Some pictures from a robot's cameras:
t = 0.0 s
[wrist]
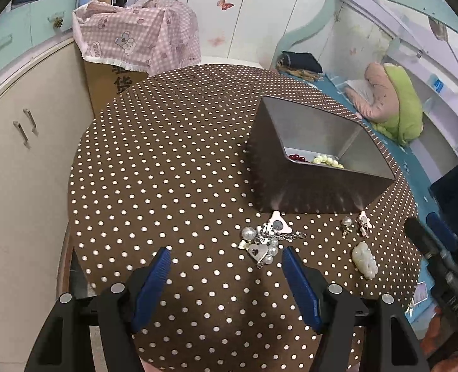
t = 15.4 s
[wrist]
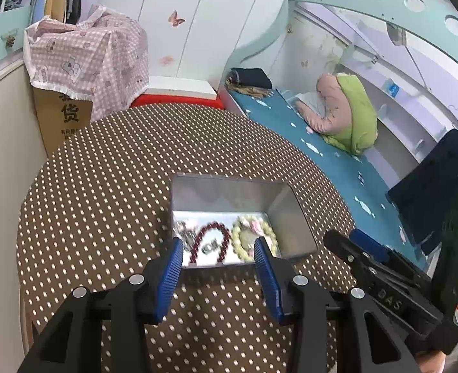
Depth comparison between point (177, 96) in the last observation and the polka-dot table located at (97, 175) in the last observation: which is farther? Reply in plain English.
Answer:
Of point (177, 96) in the last observation and the polka-dot table located at (97, 175) in the last observation, the one sitting further away is point (177, 96) in the last observation.
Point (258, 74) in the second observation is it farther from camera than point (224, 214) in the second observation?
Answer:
Yes
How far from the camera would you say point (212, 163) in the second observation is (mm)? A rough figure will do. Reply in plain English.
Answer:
Looking through the camera, point (212, 163) in the second observation is about 331 millimetres away.
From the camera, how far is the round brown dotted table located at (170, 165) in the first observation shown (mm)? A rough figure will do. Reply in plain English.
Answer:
The round brown dotted table located at (170, 165) in the first observation shown lies at roughly 195 millimetres from the camera.
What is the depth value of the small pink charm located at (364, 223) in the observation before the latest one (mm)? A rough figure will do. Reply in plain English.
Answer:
The small pink charm located at (364, 223) in the observation before the latest one has a depth from the camera of 187 millimetres.
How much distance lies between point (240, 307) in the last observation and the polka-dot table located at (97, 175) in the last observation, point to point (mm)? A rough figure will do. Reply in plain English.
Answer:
The segment joining point (240, 307) in the last observation and the polka-dot table located at (97, 175) in the last observation has a length of 253 millimetres.
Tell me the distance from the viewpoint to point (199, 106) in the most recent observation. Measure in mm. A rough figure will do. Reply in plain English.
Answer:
The distance between the lens and point (199, 106) in the most recent observation is 456 millimetres.
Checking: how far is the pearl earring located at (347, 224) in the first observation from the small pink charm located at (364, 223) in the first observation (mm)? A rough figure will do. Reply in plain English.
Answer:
The actual distance between the pearl earring located at (347, 224) in the first observation and the small pink charm located at (364, 223) in the first observation is close to 31 millimetres.
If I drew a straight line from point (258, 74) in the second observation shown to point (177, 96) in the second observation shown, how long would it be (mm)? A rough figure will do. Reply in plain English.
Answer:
Going straight from point (258, 74) in the second observation shown to point (177, 96) in the second observation shown covers 673 millimetres.
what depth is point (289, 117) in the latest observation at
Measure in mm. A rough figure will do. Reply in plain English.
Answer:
In camera coordinates, point (289, 117) in the latest observation has a depth of 1406 millimetres.
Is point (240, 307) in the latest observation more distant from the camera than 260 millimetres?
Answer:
No
